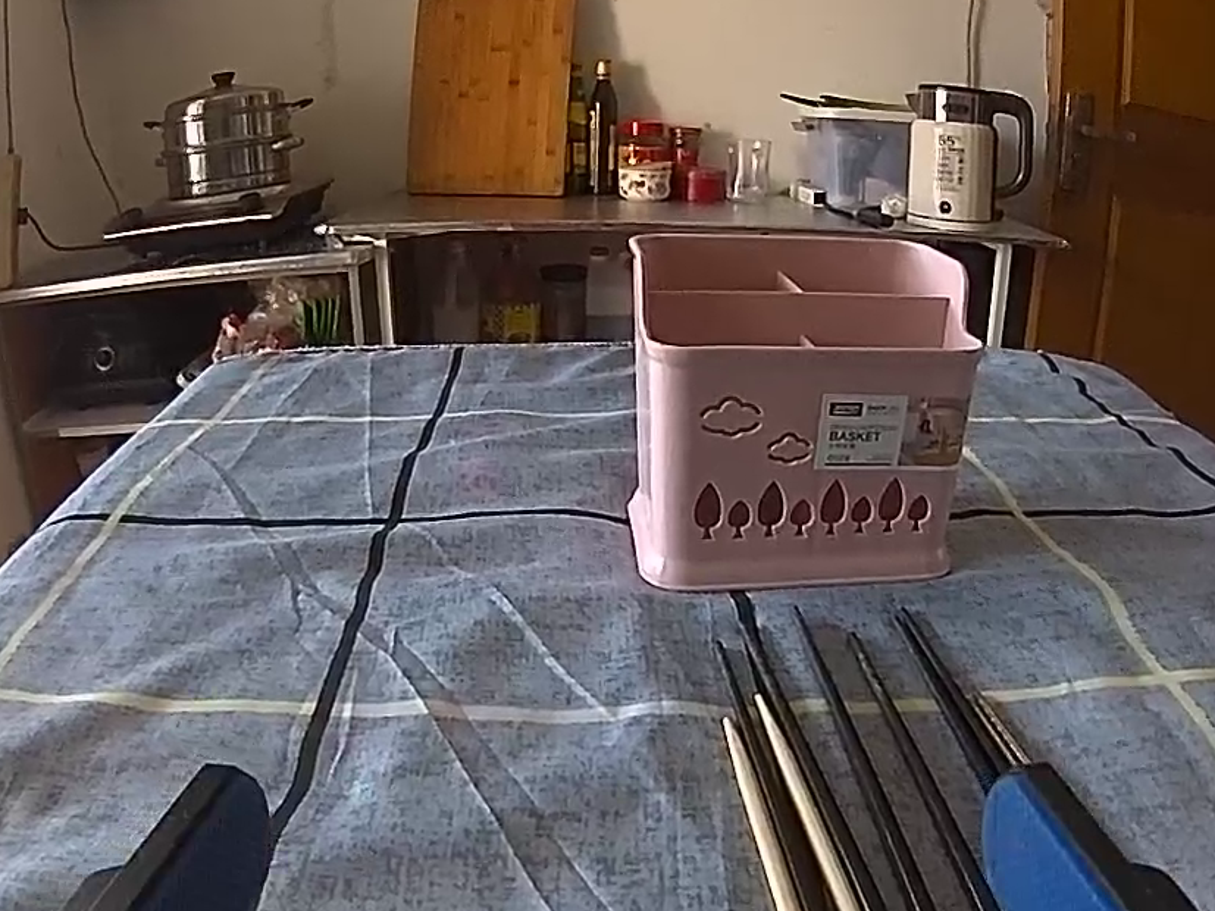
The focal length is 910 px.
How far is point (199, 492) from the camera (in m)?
0.472
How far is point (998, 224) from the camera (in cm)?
140.8
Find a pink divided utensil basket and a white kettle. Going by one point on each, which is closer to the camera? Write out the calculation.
Pink divided utensil basket: pixel (807, 372), depth ≈ 36.1 cm
White kettle: pixel (971, 140), depth ≈ 126.8 cm
Depths: 36.1 < 126.8
Answer: pink divided utensil basket
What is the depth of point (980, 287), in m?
1.476
